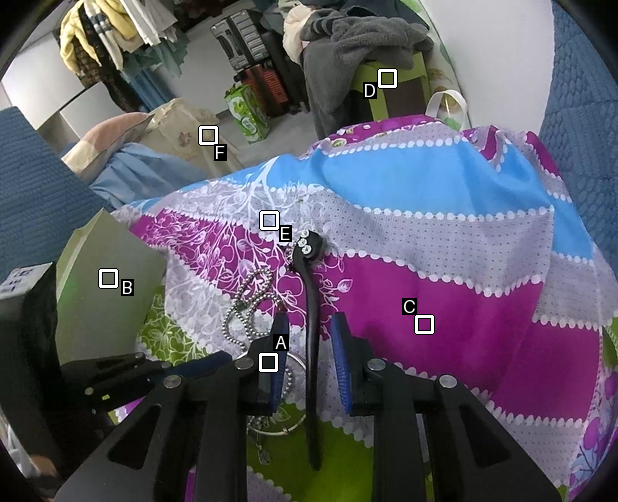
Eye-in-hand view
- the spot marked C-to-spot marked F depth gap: 56.9 centimetres
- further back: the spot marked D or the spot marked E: the spot marked D
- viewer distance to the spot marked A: 7.9 centimetres
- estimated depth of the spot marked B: 17.5 centimetres
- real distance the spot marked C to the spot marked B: 27.3 centimetres
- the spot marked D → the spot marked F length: 59.8 centimetres
